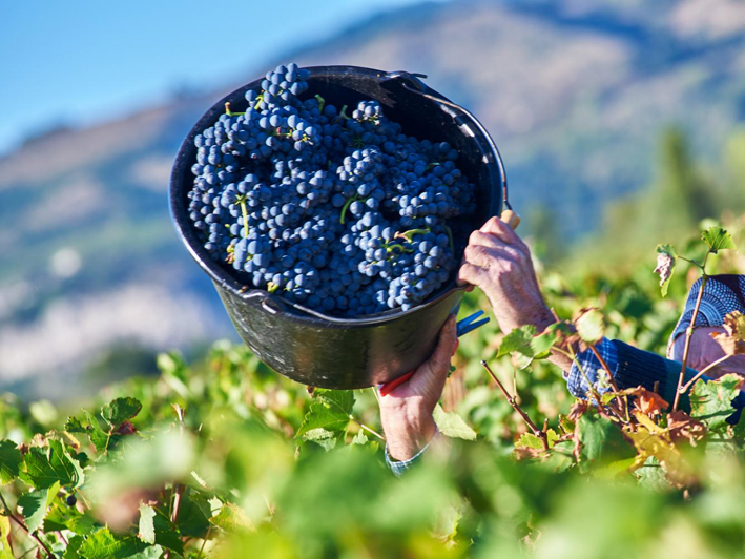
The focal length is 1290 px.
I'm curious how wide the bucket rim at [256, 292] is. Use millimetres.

355

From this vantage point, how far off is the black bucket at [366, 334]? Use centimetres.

135.9

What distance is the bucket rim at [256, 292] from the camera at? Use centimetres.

133.9

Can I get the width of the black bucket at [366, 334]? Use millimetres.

355

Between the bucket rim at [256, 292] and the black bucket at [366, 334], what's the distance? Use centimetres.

12.2

